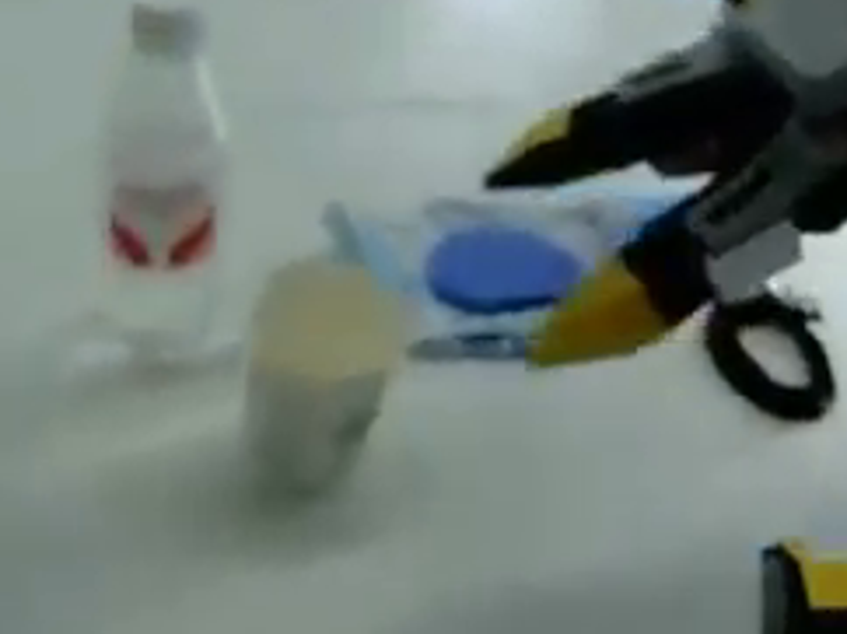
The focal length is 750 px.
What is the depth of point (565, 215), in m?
0.521
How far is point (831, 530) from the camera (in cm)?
31.4
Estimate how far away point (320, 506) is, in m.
0.307
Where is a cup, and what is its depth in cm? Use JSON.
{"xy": [327, 348], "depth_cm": 27.7}
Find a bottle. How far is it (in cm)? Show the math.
Position in the image: (162, 138)
Edges: (106, 180), (222, 180)
Size in pixels = 222 − 106 = 116 px
Actual size ≈ 4.8 cm
Distance from the camera = focal length × actual size / size in pixels = 750 × 4.8 / 116 = 31.0 cm
